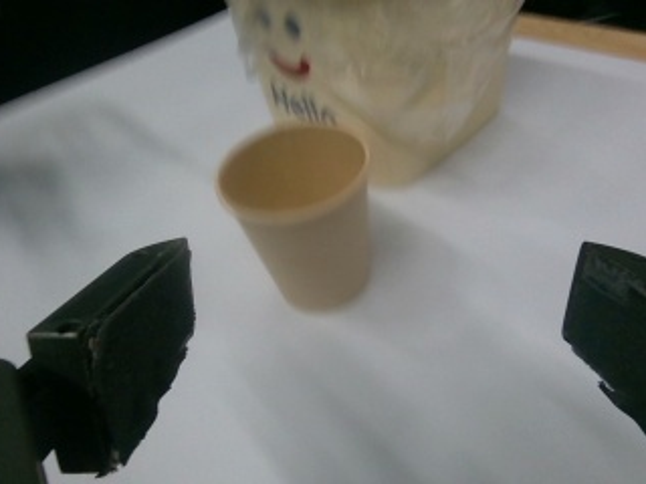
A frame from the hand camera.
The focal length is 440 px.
Determine the length of the cup at (x=299, y=226).
0.097 metres.
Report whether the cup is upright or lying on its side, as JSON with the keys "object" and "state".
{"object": "cup", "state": "upright"}
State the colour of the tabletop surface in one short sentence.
The tabletop surface is white.
Not the length, the width: how wide is the cup at (x=299, y=226)?
0.059 metres.
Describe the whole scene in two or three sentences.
A small tan cup stands on a white surface between two dark gripper fingers. Behind it is a larger cream-coloured container with a smiling face and the word "Hello" on it, partly covered by what looks like a clear, crinkled plastic liner. The image is rather blurry, and the far background is dark.
